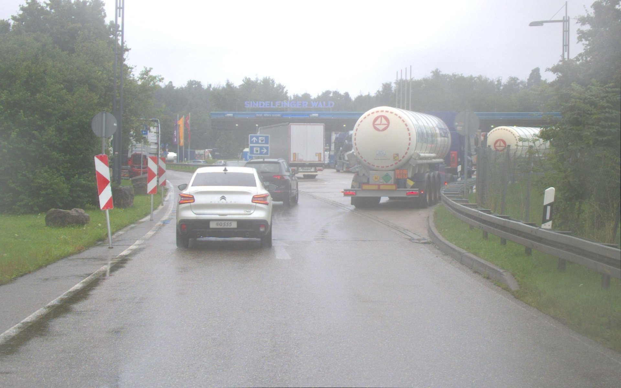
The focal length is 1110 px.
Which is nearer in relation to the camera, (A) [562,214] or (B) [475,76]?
(A) [562,214]

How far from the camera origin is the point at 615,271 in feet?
38.3

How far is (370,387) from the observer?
798 cm

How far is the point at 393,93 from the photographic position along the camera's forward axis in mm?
35194

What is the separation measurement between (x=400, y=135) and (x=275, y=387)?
90.1 ft

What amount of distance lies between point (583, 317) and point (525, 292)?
2.32 metres

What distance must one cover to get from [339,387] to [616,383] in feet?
6.82

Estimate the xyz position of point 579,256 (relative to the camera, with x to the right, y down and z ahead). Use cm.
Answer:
(355, 86, 1451)

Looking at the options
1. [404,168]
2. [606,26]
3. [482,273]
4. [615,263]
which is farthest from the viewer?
[404,168]

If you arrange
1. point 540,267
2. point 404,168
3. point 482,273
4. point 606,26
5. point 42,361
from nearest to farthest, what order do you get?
point 42,361 < point 540,267 < point 482,273 < point 606,26 < point 404,168

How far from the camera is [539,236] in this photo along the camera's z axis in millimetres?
14947

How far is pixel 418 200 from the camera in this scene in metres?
35.0

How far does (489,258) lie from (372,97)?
1850 centimetres

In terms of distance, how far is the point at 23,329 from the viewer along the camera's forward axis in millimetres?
9759

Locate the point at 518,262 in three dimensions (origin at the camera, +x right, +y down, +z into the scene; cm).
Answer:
(305, 105, 1609)

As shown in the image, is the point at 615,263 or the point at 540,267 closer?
the point at 615,263

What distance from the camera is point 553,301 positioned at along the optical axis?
13.0m

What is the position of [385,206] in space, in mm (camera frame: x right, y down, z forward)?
(2432, 523, 35099)

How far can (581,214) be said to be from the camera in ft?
50.2

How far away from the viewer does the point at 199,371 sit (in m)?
8.41

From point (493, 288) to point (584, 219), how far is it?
5.26 feet

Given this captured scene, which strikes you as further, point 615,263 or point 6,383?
point 615,263

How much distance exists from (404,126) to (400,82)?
55.3 inches
